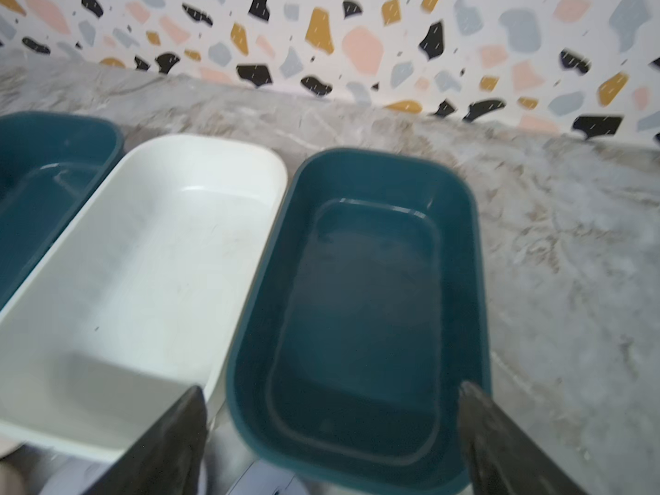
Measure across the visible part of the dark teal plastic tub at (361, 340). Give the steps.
True size ≈ 16.2 cm
Edges: (250, 292), (488, 347)
Size in pixels = sqrt((488 - 250)^2 + (347 - 292)^2) = 244 px
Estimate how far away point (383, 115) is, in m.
0.44
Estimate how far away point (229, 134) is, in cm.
41.5
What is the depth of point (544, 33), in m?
0.35
